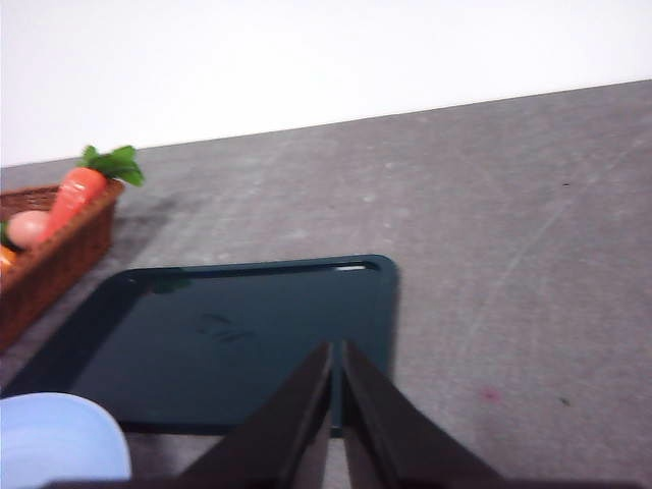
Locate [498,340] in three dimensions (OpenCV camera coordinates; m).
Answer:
(0.101, 0.060, 0.282)

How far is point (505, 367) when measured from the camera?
0.264m

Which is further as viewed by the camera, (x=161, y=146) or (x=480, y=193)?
(x=161, y=146)

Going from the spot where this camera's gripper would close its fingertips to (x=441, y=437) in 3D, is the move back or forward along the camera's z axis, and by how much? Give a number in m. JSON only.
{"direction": "back", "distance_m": 0.048}

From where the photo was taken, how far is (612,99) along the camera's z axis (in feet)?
1.906

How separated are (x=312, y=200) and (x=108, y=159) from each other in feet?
0.688

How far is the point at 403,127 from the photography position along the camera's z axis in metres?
0.646

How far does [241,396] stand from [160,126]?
616 millimetres

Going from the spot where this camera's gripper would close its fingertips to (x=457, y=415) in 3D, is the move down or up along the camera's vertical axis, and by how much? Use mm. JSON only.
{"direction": "down", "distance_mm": 62}

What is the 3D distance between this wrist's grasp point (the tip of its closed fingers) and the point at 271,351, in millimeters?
193

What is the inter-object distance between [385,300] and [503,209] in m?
0.159

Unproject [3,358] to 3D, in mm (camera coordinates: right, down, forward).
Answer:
(-262, 91, 365)

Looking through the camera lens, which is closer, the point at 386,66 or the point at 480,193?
the point at 480,193

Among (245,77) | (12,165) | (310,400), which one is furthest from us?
(12,165)

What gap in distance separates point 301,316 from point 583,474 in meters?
0.192

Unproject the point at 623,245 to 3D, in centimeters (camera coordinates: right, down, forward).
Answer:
(21.2, 0.1, 33.7)

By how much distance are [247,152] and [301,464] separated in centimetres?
64.7

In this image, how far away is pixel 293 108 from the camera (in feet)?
2.338

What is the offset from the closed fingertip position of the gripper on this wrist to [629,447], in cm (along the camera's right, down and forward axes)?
(13.5, 6.5, 8.9)

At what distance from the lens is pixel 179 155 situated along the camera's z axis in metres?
0.735

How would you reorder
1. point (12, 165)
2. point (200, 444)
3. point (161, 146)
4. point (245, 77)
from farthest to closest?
point (12, 165) > point (161, 146) > point (245, 77) > point (200, 444)

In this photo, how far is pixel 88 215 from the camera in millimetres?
427

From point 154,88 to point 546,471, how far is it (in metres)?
0.737

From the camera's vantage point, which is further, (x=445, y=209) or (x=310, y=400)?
(x=445, y=209)

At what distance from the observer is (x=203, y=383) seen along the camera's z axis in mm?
294

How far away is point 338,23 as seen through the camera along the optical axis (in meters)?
0.634

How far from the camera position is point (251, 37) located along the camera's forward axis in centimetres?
66.4
